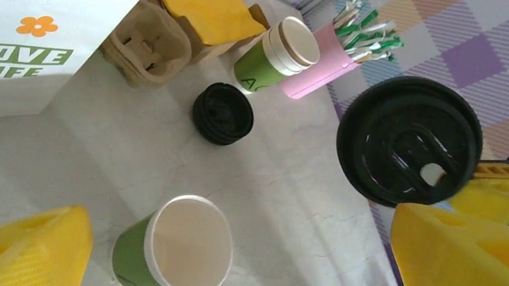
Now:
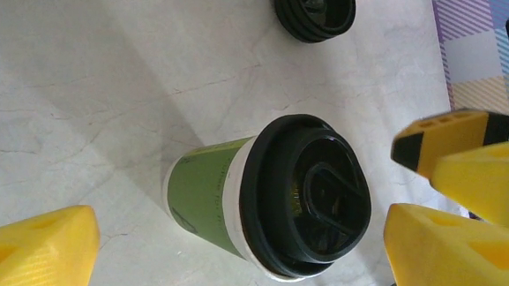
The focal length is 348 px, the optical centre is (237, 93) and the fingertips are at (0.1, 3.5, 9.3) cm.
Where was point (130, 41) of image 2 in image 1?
[84, 155]
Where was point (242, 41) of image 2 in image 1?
[169, 149]
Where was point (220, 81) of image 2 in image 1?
[152, 179]
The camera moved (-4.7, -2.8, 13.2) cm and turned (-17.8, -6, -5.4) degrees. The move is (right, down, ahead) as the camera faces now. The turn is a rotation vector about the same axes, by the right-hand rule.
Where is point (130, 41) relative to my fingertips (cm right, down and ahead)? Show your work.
Same point in image 1: (84, 155)
Lens distortion: small
Corrected for the turn = (84, 155) rotated by (17.8, 6, 5.4) degrees = (126, 33)
Parallax in y = 33 - 41 = -8 px, too small to triangulate
Depth ≈ 26.8 cm
Right of the camera = (x - centre x) × depth / focal length = (130 - 237) × 26.8 / 348 = -8.2 cm
Down from the camera = (y - centre y) × depth / focal length = (41 - 93) × 26.8 / 348 = -4.0 cm
Offset = (right, down, depth) - fingertips = (-8.2, -4.0, 26.8) - (0.1, 3.5, 9.3) = (-8.3, -7.5, 17.5) cm
If I closed now, would that point be between the fingertips? no
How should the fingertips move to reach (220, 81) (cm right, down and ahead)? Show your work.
Same point in image 1: (152, 179)
Lens distortion: small
Corrected for the turn = (152, 179) rotated by (17.8, 6, 5.4) degrees = (189, 62)
Parallax in x = 189 - 220 = -31 px
Pixels from centre = 189 - 237 = -48 px
Depth = (focal length × move right - pixels from centre × move ahead) / parallax = (348 × (-4.7) - (-48) × 13.2) / (-31) = (-1635.6 - (-633.6)) / (-31) = -1002 / (-31) = 32.3 cm
Right of the camera = (x - centre x) × depth / focal length = (220 - 237) × 32.3 / 348 = -1.6 cm
Down from the camera = (y - centre y) × depth / focal length = (81 - 93) × 32.3 / 348 = -1.1 cm
Offset = (right, down, depth) - fingertips = (-1.6, -1.1, 32.3) - (0.1, 3.5, 9.3) = (-1.7, -4.6, 23.0) cm
If I closed now, would that point be between the fingertips? no
